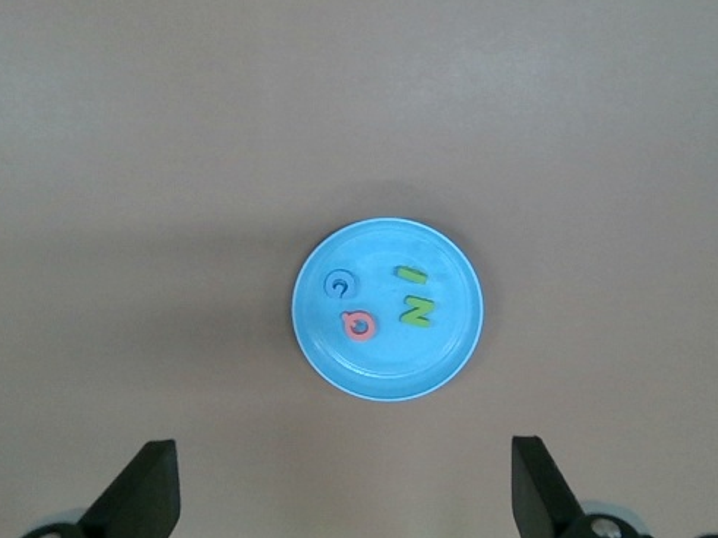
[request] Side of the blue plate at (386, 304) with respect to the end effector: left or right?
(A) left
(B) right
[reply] B
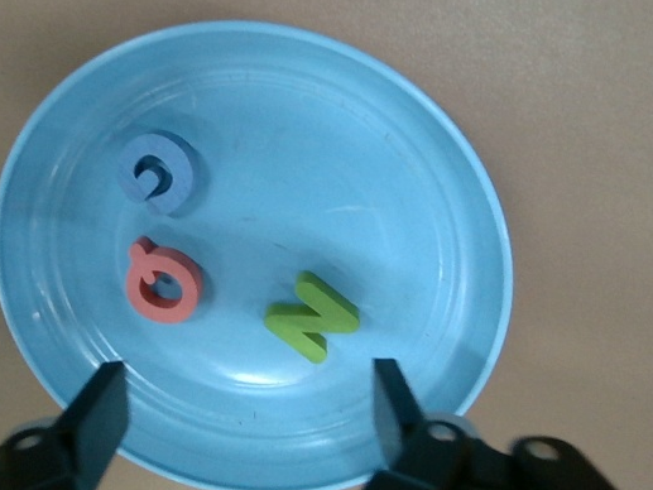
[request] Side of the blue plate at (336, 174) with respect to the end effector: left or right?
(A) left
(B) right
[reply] B
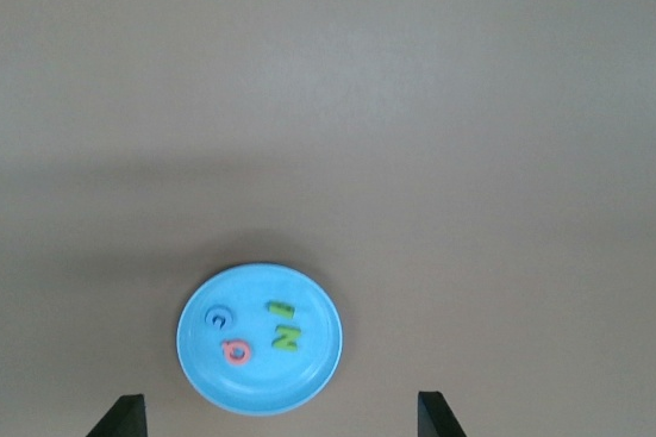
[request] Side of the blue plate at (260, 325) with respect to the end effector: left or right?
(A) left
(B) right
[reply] A
